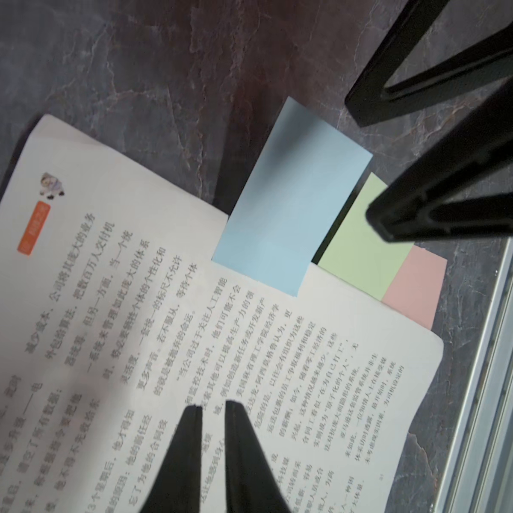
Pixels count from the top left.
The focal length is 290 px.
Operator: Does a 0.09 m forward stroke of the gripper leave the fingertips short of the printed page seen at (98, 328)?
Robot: no
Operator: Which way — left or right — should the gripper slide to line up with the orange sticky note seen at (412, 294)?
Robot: right
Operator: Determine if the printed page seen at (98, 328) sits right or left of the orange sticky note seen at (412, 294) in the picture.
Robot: left
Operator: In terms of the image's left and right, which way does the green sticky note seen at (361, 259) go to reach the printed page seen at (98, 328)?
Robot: left
